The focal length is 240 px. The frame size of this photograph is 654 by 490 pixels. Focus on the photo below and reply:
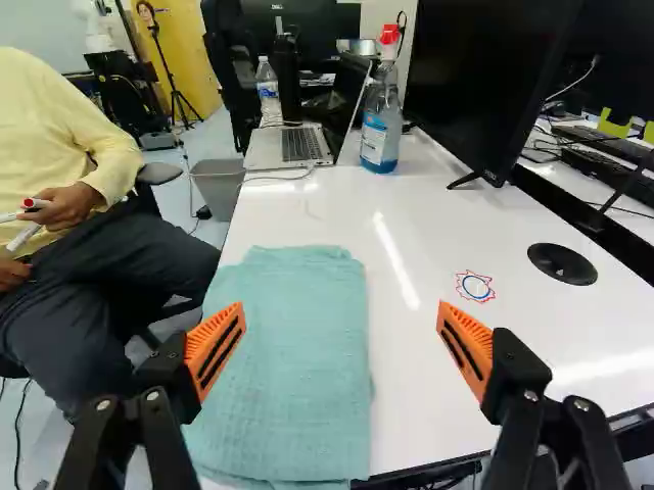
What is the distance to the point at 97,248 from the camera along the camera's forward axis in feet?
1.540

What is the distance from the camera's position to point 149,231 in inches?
20.39

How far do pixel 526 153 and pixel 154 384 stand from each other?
86.2 cm

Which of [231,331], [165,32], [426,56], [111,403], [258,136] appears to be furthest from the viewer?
[165,32]

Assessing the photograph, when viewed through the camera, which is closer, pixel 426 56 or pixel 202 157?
pixel 426 56

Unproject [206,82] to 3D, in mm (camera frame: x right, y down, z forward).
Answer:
(-1749, -2344, 3271)

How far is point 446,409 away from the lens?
218mm

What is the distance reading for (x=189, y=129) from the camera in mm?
3436

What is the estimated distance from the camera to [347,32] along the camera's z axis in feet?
7.949

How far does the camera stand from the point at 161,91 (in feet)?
9.462

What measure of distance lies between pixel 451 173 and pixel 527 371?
23.00 inches

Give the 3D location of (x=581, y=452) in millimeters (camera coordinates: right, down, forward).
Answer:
(88, 71, 83)

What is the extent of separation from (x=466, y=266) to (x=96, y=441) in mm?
388

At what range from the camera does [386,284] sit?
328 mm

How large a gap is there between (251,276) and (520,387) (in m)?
0.298

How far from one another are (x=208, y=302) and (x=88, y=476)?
0.237m

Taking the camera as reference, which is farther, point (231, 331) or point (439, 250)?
point (439, 250)

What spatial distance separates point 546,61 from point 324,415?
0.518 m

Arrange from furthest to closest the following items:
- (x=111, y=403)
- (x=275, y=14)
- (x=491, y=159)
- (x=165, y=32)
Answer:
1. (x=165, y=32)
2. (x=275, y=14)
3. (x=491, y=159)
4. (x=111, y=403)

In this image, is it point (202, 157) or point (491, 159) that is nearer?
point (491, 159)

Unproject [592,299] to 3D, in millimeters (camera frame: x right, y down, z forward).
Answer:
(330, 58, 308)

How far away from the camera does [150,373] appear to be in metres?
0.104

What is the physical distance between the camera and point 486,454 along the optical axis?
0.652 feet
